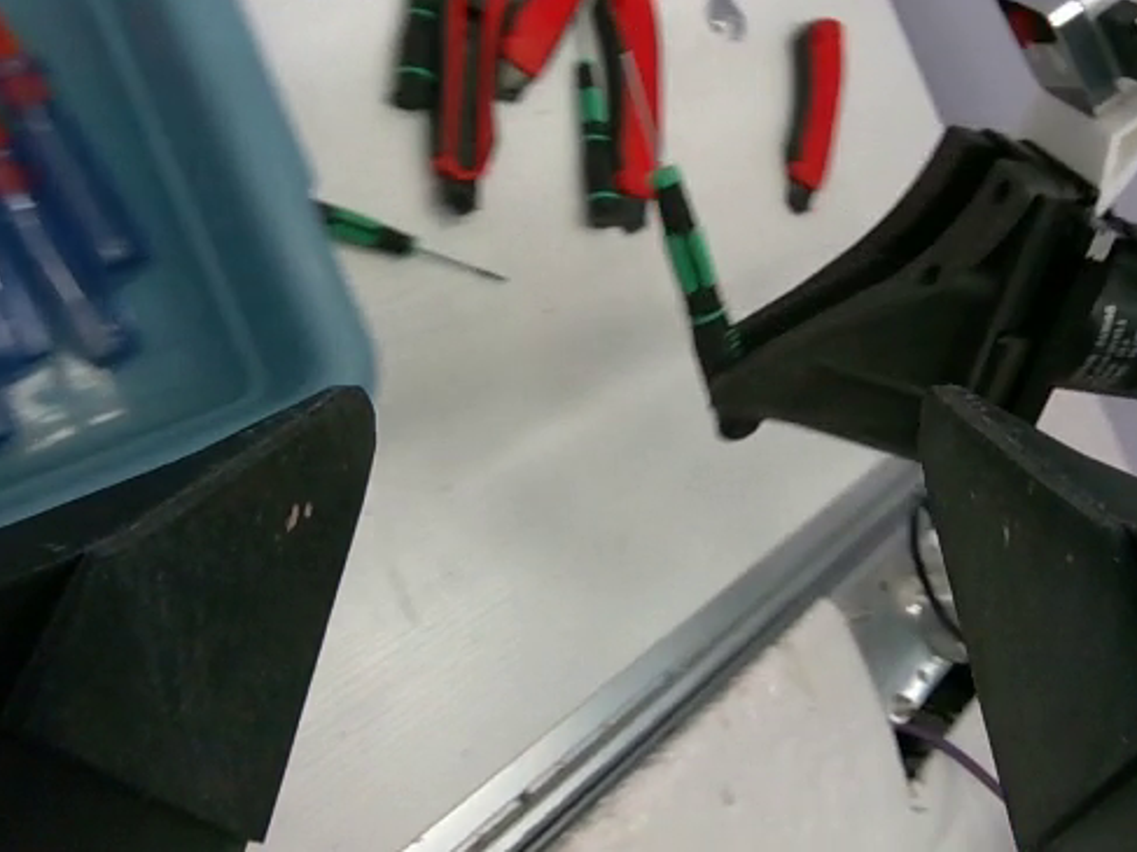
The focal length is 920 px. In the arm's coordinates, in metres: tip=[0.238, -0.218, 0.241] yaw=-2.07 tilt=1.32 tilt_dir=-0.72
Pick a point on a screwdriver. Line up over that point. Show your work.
Screwdriver: at (349, 227)
Where the gripper would land: (215, 532)
Offset right in the image ~ 0.030 m
Offset up in the image ~ 0.127 m
Image right, in the arm's axes = (cos(yaw), sin(yaw)) = (cos(-2.07), sin(-2.07)) = (-0.479, -0.878)
Image up, in the arm's axes = (-sin(yaw), cos(yaw)) = (0.878, -0.479)
Move = offset right * image right + offset up * image up = 0.030 * (-0.479, -0.878) + 0.127 * (0.878, -0.479) = (0.097, -0.087) m
Goal = tip + move = (0.238, -0.218) + (0.097, -0.087) = (0.335, -0.305) m
Distance to move = sqrt(0.097**2 + (-0.087)**2) = 0.130 m
Lined up before the move (within 0.02 m)? 0.130 >= 0.02, so no
